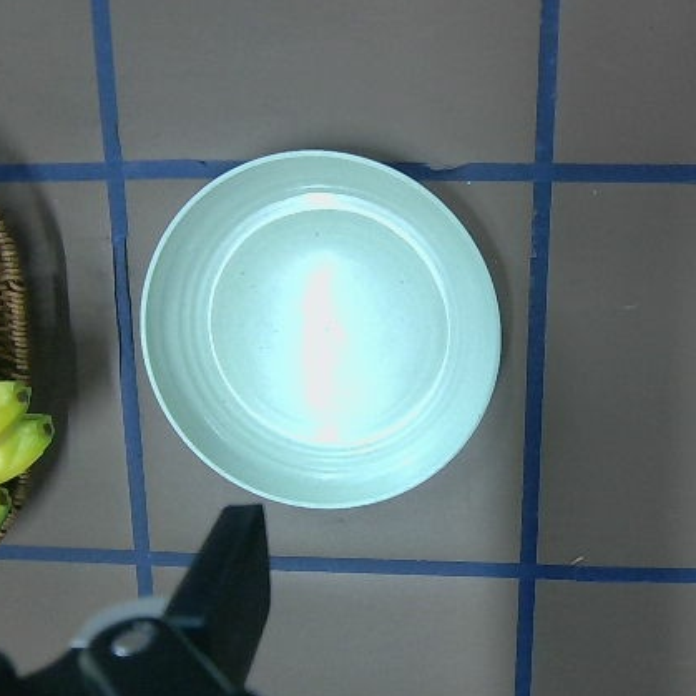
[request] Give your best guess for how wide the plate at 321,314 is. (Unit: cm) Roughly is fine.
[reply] 19 cm
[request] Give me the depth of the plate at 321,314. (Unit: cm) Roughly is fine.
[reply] 43 cm
